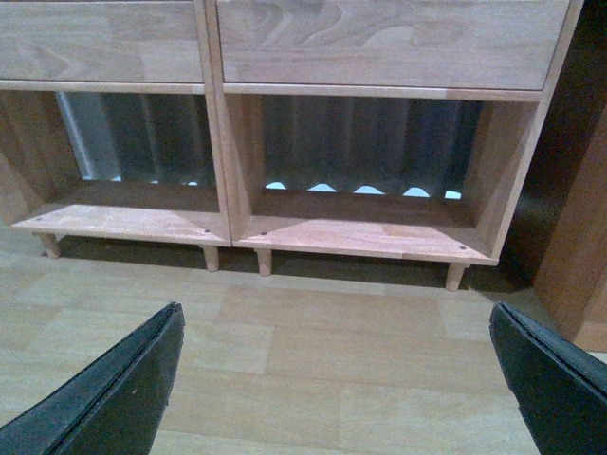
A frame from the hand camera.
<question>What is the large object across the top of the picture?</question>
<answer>It is a light wooden cabinet or shelving unit with short legs.</answer>
<question>Compute the depth of the darker brown cabinet at (579, 246) in camera coordinates.</question>
<answer>roughly 71.6 cm</answer>
<question>distance from camera to point (227, 200)?</question>
<answer>roughly 83.7 cm</answer>
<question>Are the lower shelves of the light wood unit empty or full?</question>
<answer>Empty</answer>
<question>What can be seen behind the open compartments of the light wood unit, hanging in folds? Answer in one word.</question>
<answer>Curtain</answer>
<question>How far apart are the darker brown cabinet at (579, 246) and point (571, 301) in real space, point to point?</question>
<answer>roughly 11.1 cm</answer>
<question>How much distance separates the camera from point (300, 307)?</question>
<answer>roughly 85.6 cm</answer>
